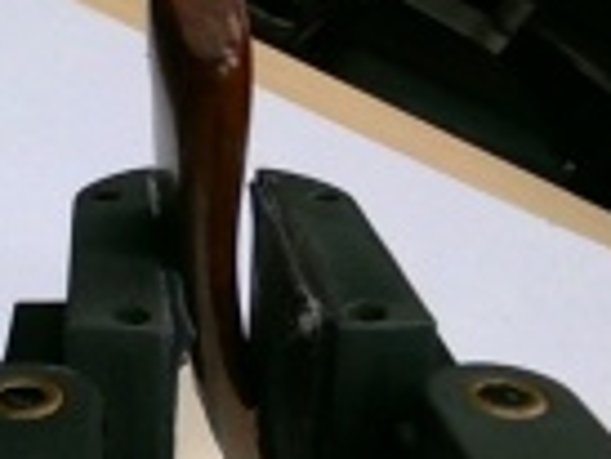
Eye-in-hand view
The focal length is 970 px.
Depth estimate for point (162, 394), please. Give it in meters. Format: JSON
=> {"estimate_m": 0.08}
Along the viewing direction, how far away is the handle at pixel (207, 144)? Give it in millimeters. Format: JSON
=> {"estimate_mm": 85}
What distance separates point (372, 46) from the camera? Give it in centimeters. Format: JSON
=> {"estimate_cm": 132}
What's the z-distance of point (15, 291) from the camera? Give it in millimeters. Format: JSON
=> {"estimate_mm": 267}
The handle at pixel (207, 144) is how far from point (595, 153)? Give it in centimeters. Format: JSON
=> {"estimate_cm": 150}
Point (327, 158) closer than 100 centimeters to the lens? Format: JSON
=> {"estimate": true}
